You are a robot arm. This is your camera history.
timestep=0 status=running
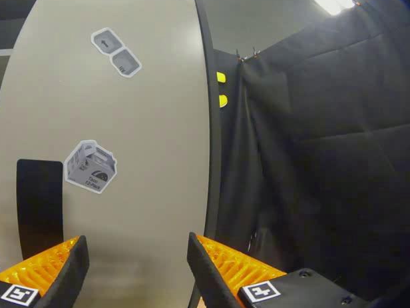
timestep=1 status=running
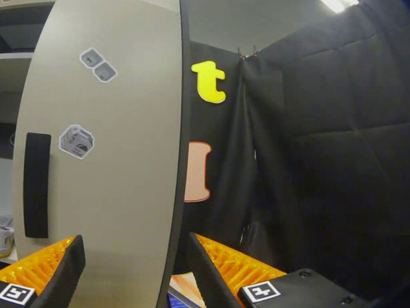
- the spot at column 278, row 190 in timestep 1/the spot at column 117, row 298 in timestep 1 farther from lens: The spot at column 278, row 190 in timestep 1.
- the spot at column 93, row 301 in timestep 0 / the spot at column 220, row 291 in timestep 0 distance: 223 millimetres.
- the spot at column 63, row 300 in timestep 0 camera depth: 63 millimetres.
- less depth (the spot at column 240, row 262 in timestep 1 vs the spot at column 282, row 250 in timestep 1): The spot at column 240, row 262 in timestep 1.
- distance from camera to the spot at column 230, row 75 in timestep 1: 1147 millimetres.
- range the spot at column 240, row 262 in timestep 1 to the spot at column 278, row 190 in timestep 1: 883 millimetres.
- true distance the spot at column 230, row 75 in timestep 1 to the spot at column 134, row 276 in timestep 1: 1159 millimetres.
